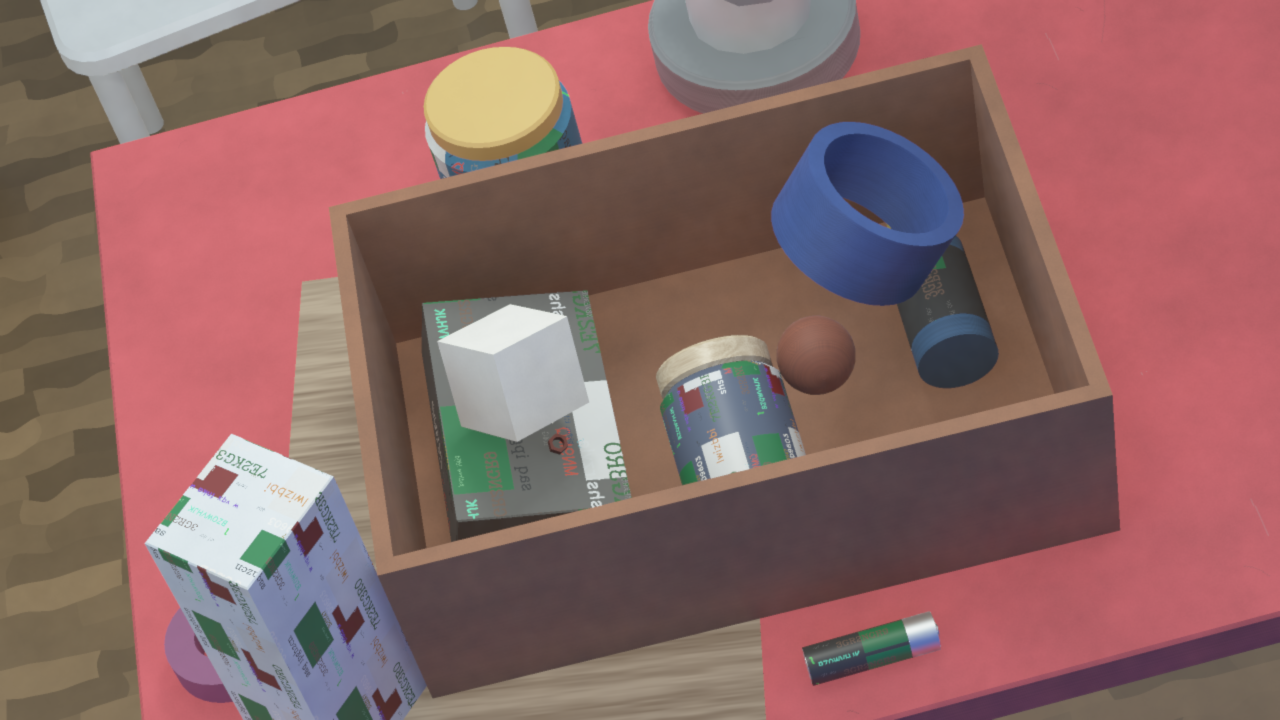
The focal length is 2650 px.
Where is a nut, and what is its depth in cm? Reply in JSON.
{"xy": [559, 438], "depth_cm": 145.0}
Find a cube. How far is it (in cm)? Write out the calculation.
Location: (513, 372)
Edges: (451, 390), (576, 355)
Span in pixels = √((576 − 451)² + (390 − 355)²) = 130 px
True span ≈ 7.1 cm
Distance = focal length × true span ÷ span in pixels = 2650 × 7.1 ÷ 130 = 144.7 cm
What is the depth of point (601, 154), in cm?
149.4
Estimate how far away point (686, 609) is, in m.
1.41
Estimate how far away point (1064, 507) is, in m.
1.39
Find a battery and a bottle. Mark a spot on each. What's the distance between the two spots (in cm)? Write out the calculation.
Battery: at (871, 648), depth ≈ 137.7 cm
Bottle: at (949, 324), depth ≈ 146.3 cm
Gap in the image plane ≈ 17.7 cm
Depth gap = 146.3 − 137.7 = 8.6 cm
Distance = √(gap in the image plane² + depth gap²) = √(17.7² + 8.6²) = 19.7 cm
